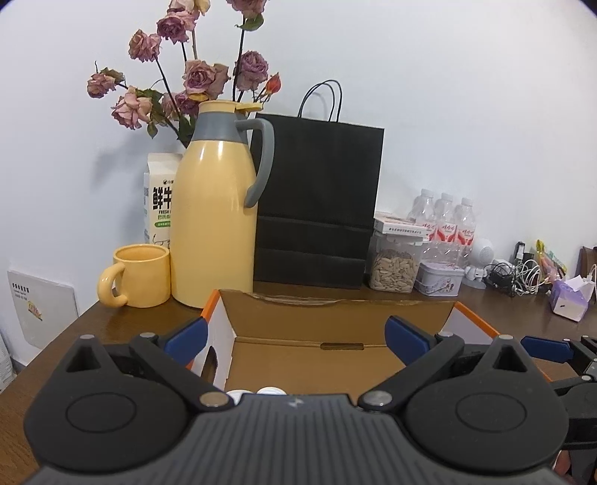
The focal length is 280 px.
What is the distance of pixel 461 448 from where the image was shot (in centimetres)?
3.7

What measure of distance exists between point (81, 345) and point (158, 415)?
0.05 meters

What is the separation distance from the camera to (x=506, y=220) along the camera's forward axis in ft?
2.17

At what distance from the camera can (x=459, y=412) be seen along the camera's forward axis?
1.87 inches

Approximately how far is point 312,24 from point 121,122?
19.46 inches

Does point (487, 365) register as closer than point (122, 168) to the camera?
Yes

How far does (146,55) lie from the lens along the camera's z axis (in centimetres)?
36.2

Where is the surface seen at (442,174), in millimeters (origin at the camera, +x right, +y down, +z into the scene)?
(371, -191, 624)

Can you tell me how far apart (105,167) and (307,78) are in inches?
21.81

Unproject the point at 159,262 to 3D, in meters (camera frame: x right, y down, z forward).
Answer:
(-0.204, 0.018, 0.377)

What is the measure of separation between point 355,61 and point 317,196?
363mm

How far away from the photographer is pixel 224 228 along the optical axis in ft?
1.25

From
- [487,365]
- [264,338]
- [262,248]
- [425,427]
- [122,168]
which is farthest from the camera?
[122,168]

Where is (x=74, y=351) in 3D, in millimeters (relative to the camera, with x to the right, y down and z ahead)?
(-76, 35, 67)

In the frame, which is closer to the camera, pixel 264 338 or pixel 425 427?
pixel 425 427

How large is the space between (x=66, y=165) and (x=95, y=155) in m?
0.12

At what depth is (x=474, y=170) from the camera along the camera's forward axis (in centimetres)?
62.2

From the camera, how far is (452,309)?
13.64 inches

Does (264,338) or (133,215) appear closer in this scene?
(264,338)

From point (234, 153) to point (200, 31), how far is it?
1.475 ft

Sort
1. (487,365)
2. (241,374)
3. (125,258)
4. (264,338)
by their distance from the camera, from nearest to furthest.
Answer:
(487,365), (241,374), (264,338), (125,258)

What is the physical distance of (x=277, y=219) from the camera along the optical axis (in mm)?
527

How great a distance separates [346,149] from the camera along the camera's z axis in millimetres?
497
